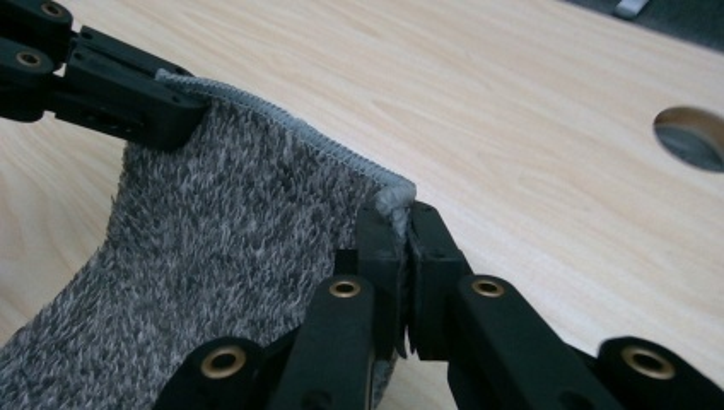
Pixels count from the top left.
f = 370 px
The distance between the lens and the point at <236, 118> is 126 millimetres.
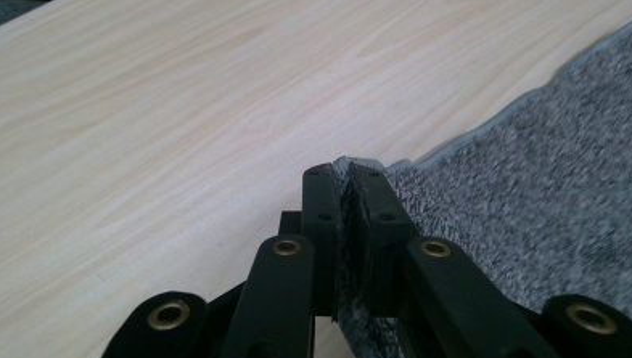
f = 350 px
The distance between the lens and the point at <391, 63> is 213 millimetres.
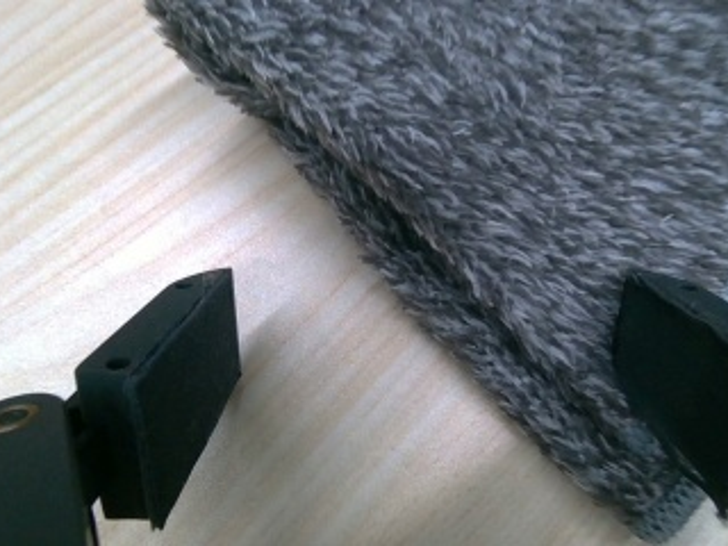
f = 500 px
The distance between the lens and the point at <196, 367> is 77 millimetres.
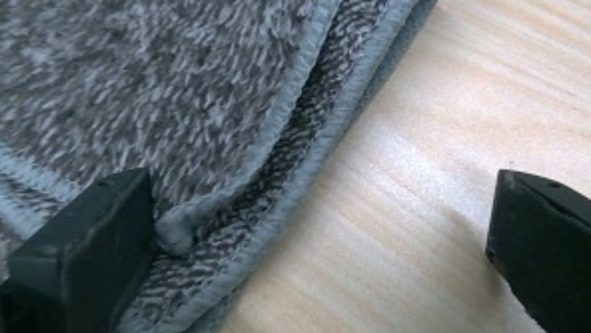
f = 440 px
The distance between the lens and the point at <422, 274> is 103 millimetres.
